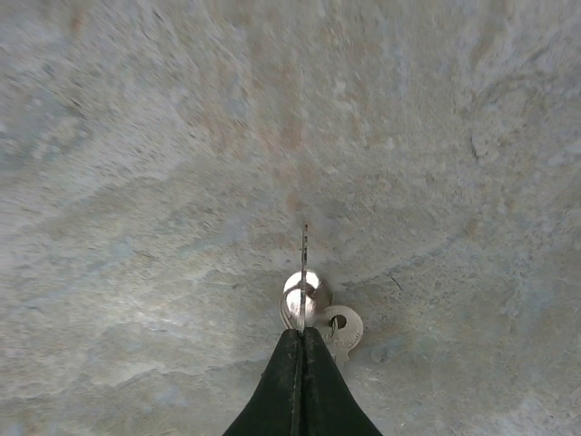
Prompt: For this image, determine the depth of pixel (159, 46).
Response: 0.116 meters

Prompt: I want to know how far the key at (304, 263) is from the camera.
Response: 0.117 meters

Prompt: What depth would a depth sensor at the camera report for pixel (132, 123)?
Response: 0.118 meters

